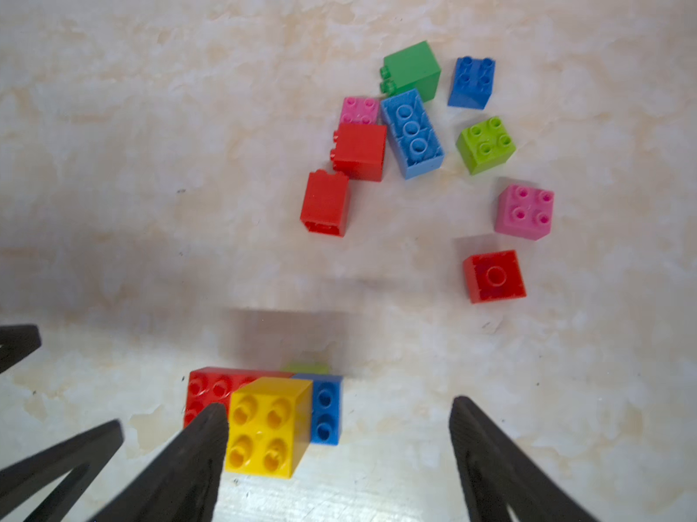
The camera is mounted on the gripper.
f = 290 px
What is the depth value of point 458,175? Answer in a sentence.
Point 458,175 lies at roughly 10.0 inches from the camera.
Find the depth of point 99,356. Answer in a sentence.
The estimated depth of point 99,356 from the camera is 9.9 inches.
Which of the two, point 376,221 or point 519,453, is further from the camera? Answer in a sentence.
In this photo, of point 376,221 and point 519,453, the more distant one is point 376,221.
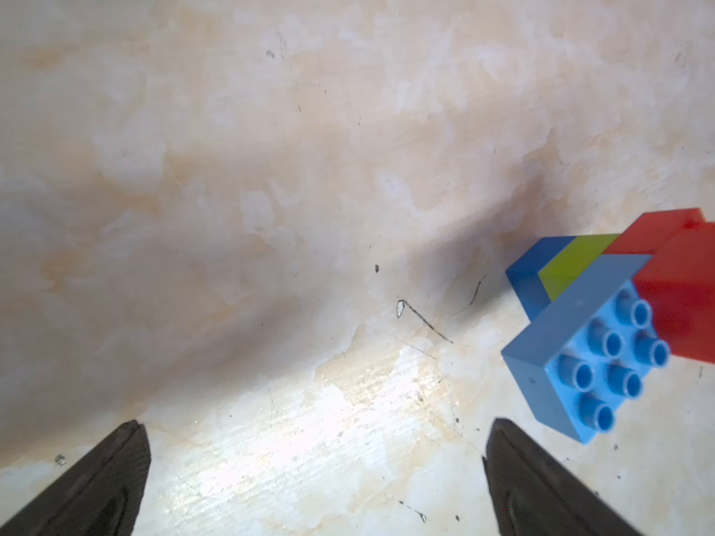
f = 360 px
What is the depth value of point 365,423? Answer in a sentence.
Point 365,423 lies at roughly 6.6 inches from the camera.
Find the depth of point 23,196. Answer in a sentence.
The estimated depth of point 23,196 from the camera is 4.4 inches.
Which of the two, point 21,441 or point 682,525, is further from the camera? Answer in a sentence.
In this photo, of point 21,441 and point 682,525, the more distant one is point 682,525.
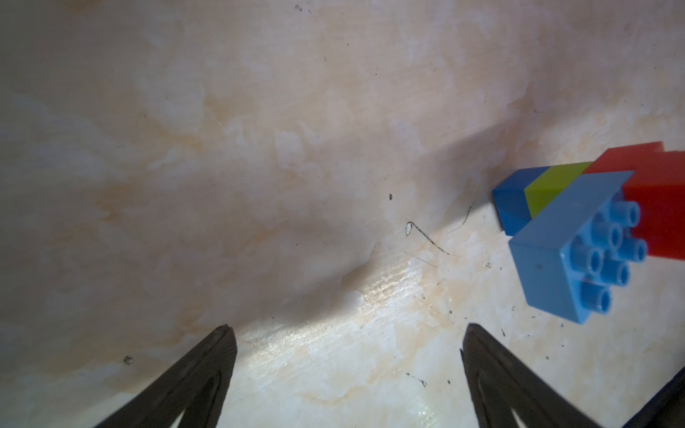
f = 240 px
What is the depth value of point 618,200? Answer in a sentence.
Point 618,200 lies at roughly 3.9 inches from the camera.
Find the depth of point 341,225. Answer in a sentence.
The estimated depth of point 341,225 from the camera is 5.0 inches.
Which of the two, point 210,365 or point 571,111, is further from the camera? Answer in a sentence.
In this photo, of point 210,365 and point 571,111, the more distant one is point 571,111.
